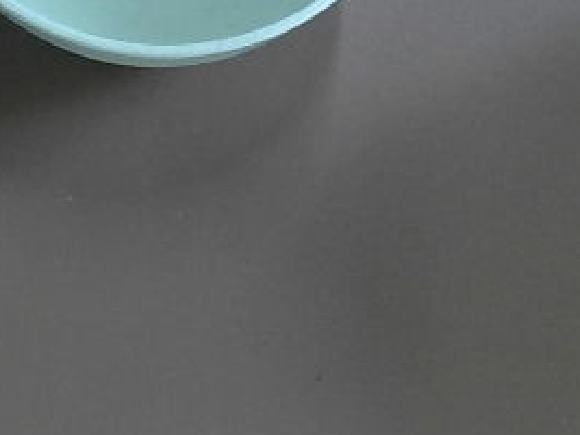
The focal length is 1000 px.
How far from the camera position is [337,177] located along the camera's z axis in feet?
0.977

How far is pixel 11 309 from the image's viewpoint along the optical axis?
274 mm

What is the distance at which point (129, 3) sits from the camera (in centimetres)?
28.5

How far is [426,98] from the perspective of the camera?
1.007 feet

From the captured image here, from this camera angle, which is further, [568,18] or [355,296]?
[568,18]

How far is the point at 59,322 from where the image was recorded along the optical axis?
0.905 feet

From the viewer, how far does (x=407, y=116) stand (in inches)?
12.00

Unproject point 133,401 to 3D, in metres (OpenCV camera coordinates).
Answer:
(-0.044, 0.051, 0.276)

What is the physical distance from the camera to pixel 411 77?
0.307m

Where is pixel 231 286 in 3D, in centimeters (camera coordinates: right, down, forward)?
(-1.7, 2.0, 28.7)

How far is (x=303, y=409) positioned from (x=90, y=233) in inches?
3.09

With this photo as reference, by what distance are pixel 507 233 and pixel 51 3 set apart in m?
0.146

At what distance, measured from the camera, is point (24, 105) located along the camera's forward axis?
284 mm

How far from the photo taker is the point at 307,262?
0.292m

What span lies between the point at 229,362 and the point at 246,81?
82 millimetres

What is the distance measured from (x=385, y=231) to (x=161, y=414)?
0.084 metres

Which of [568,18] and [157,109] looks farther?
[568,18]

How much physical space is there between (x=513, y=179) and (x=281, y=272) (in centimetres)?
7.5

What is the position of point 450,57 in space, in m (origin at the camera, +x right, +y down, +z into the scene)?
(0.047, -0.047, 0.310)

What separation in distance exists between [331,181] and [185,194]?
4.3 cm

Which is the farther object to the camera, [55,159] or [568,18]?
[568,18]
